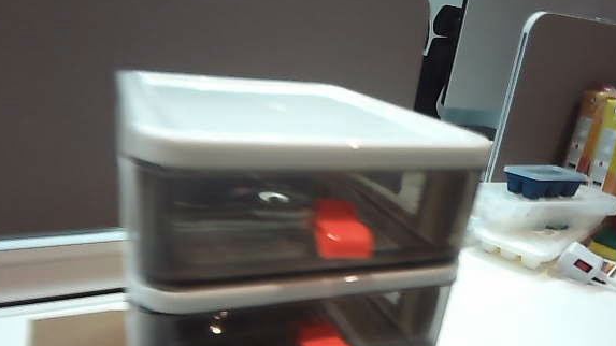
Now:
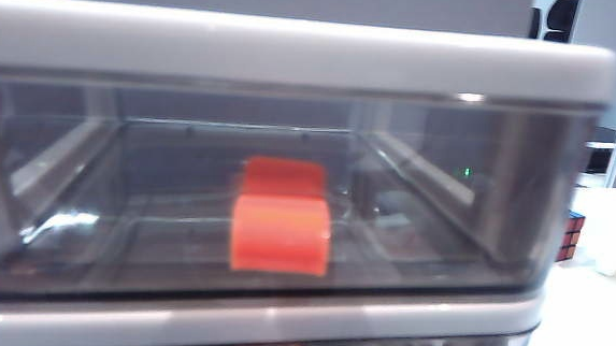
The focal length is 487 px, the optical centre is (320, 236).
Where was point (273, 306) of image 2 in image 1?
[326, 278]
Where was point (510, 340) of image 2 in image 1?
[441, 288]
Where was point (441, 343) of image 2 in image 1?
[407, 292]
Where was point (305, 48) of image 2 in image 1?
[350, 148]
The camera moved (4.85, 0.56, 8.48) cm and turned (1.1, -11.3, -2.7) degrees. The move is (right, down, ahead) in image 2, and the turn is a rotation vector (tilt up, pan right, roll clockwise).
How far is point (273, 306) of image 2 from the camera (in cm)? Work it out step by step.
Match in image 1: (326, 278)
Lens distortion: small
Without the rotation = (326, 278) rotated by (-1.1, 11.3, 2.7) degrees = (421, 291)
Shift in x = 421 - 273 = 148 px
Pixels from centre = 421 - 320 = 101 px
Depth = (focal length × move right - pixels from centre × move ahead) / shift = (487 × 4.85 - 101 × 8.48) / 148 = (2361.95 - 856.48) / 148 = 1505.47 / 148 = 10.2 cm
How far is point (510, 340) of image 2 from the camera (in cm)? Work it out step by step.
Match in image 1: (441, 288)
Lens distortion: small
Without the rotation = (441, 288) rotated by (-1.1, 11.3, 2.7) degrees = (547, 310)
Shift in x = 547 - 510 = 37 px
Pixels from centre = 547 - 320 = 227 px
Depth = (focal length × move right - pixels from centre × move ahead) / shift = (487 × 4.85 - 227 × 8.48) / 37 = (2361.95 - 1924.96) / 37 = 436.99 / 37 = 11.8 cm
